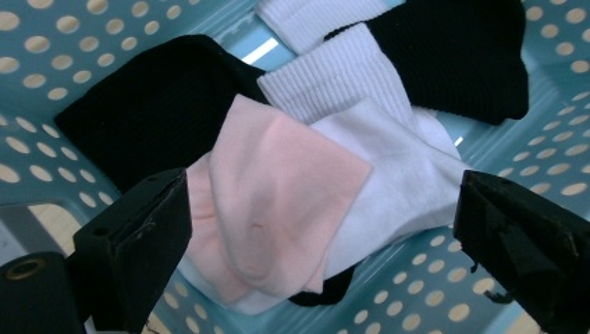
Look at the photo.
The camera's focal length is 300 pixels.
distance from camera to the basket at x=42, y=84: 15 centimetres
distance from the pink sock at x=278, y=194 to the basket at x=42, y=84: 13 centimetres
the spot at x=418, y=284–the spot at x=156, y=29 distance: 20 centimetres
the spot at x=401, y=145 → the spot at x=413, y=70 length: 5 centimetres
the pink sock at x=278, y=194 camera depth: 16 centimetres
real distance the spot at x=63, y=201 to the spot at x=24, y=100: 6 centimetres
